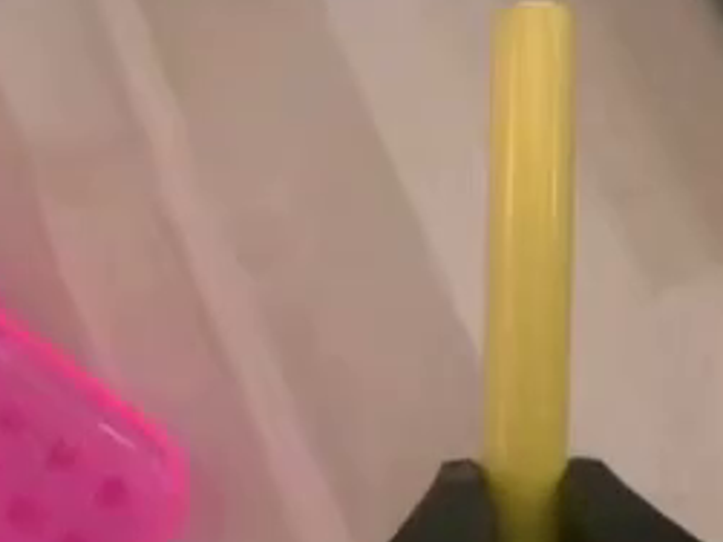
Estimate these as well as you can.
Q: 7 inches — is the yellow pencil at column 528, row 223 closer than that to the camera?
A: yes
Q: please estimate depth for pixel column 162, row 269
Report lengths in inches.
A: Looks like 9.7 inches.
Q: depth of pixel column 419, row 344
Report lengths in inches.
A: The depth is 9.4 inches.
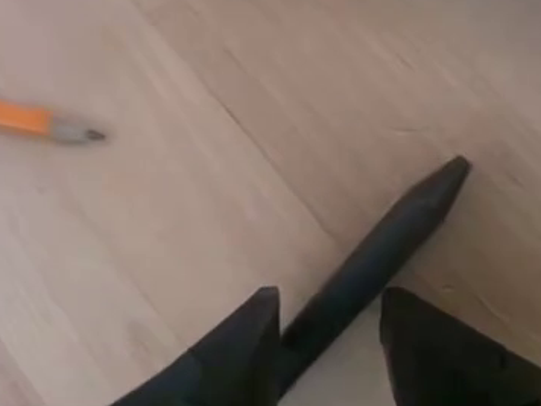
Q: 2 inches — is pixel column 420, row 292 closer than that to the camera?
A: no
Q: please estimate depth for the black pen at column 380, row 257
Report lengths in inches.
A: Looks like 3.7 inches.
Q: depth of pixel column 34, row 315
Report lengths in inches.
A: The depth is 5.2 inches.
